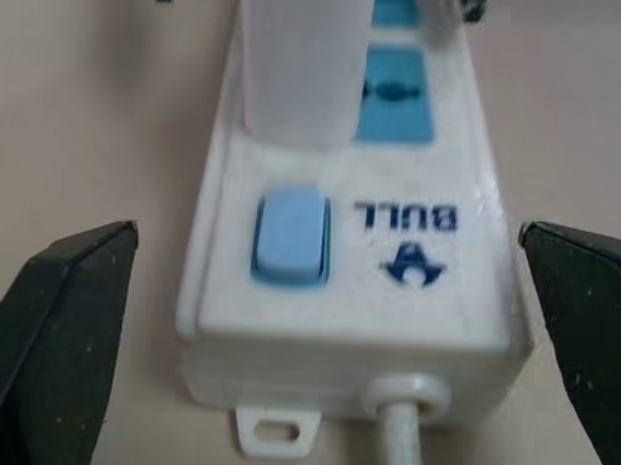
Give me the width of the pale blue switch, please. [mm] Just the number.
12
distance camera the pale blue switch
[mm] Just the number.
96
